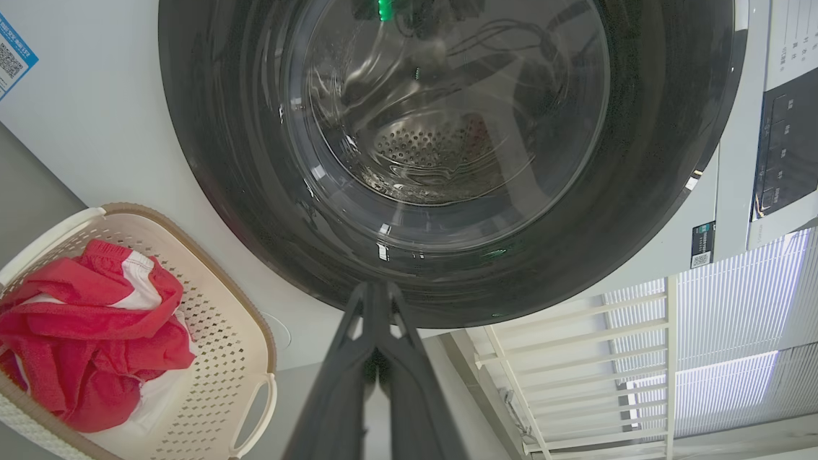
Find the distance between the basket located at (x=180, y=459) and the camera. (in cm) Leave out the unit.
39.1
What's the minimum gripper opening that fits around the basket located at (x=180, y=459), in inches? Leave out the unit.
11.7
